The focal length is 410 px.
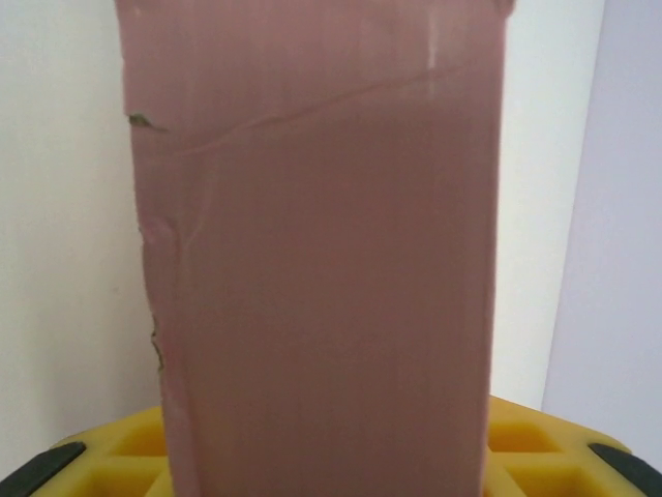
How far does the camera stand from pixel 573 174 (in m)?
0.400

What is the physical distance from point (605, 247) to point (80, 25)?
1.480 feet

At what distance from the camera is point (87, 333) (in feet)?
0.359

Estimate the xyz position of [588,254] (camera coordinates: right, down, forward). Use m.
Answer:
(0.261, 0.007, 0.410)

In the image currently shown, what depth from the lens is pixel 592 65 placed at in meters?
0.385

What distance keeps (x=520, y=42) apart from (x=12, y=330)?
308mm

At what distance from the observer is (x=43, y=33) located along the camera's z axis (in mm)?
92

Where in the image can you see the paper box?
(322, 260)

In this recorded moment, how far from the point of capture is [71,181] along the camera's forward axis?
3.97 inches

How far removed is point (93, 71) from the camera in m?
0.100

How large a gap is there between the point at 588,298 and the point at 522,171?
193 mm

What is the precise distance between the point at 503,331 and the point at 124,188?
1.033ft

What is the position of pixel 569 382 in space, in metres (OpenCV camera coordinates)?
(0.256, 0.146, 0.434)

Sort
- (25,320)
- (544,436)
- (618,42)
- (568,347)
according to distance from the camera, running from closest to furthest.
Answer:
(544,436), (25,320), (618,42), (568,347)

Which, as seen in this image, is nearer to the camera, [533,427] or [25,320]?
[533,427]

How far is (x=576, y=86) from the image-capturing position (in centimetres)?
36.3

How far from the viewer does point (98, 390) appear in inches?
4.49

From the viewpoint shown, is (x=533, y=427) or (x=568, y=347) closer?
(x=533, y=427)
